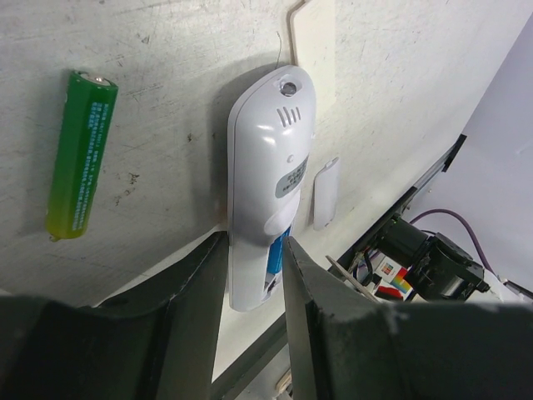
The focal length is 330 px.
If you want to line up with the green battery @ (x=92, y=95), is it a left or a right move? Left!
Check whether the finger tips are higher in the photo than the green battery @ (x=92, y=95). No
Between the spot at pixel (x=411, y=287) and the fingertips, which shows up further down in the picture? The spot at pixel (x=411, y=287)
